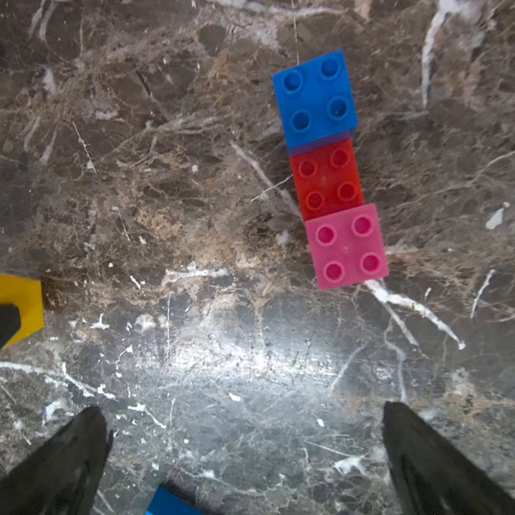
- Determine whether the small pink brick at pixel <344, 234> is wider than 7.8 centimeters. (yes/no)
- no
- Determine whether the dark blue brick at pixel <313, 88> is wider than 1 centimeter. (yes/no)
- yes
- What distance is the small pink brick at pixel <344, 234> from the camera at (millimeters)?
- That's 134 millimeters.
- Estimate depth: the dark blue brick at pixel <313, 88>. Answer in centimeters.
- About 13.1 centimeters.
